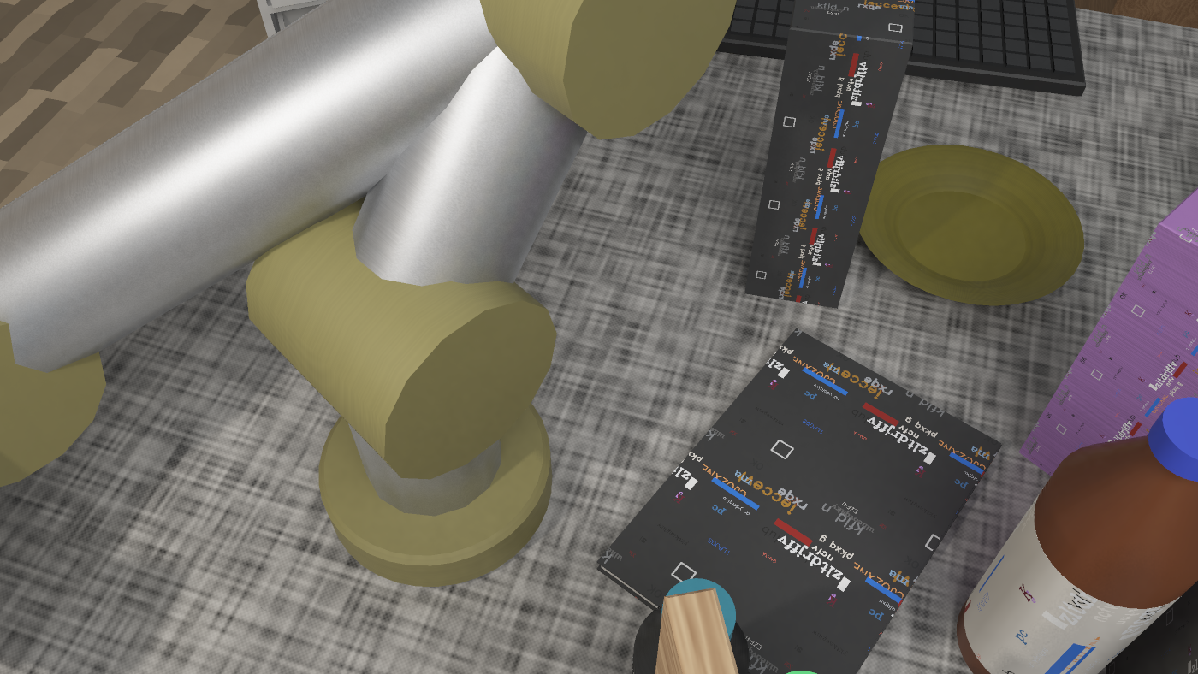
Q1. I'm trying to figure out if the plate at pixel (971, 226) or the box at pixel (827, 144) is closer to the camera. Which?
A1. box

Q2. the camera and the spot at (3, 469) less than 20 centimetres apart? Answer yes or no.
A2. no

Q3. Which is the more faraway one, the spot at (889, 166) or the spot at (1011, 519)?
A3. spot at (889, 166)

